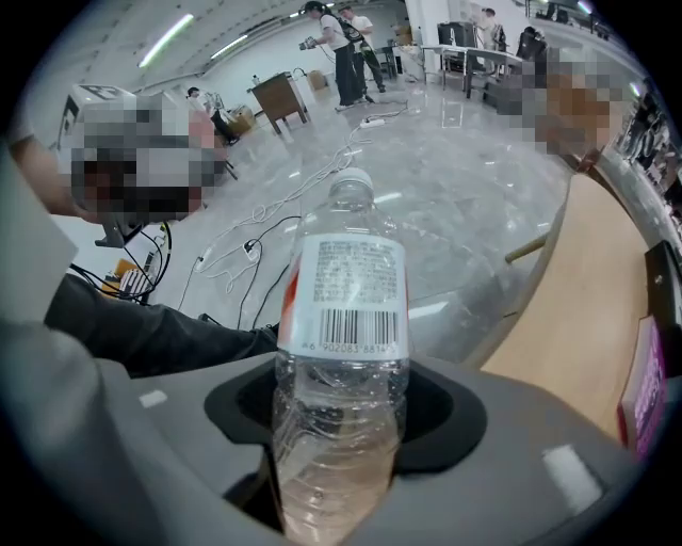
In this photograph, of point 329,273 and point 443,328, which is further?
point 443,328

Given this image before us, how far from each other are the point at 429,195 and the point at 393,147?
556 millimetres

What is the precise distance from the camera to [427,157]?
825mm

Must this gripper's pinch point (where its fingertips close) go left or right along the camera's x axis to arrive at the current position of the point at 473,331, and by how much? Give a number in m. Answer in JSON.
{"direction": "right", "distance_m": 0.472}

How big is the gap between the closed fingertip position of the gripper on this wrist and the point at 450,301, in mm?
580

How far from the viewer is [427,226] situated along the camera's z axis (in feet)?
2.14

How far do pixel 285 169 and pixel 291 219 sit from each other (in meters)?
0.68

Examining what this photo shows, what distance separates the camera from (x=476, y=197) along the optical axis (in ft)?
2.07

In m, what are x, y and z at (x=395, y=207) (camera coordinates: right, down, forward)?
(0.271, -0.327, 0.738)

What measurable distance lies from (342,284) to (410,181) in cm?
95.3

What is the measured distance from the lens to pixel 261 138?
6.634 feet

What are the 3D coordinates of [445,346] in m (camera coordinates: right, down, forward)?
(0.360, 0.247, 0.470)

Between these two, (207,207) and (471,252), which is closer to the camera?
(471,252)

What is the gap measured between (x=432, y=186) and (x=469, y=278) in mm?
528

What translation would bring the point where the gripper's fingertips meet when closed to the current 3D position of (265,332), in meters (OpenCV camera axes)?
(-0.252, 0.148, 0.406)

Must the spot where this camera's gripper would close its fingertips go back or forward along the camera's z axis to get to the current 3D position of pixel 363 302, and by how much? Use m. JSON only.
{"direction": "back", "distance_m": 0.037}

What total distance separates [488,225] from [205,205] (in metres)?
2.60

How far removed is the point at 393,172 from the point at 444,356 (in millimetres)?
965

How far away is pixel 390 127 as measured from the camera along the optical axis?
108.4 cm

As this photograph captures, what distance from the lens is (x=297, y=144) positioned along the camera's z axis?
1387 millimetres

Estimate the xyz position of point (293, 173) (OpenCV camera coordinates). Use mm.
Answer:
(-374, -800, 1136)

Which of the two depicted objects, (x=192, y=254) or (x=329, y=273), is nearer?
(x=329, y=273)

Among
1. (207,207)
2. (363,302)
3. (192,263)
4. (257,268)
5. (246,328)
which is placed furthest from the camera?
(207,207)

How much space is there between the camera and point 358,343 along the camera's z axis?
6.6 cm

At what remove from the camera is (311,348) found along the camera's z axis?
6.9 centimetres

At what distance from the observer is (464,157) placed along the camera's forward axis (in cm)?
75.4

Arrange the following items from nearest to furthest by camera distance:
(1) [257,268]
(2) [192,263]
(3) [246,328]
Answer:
(3) [246,328]
(1) [257,268]
(2) [192,263]
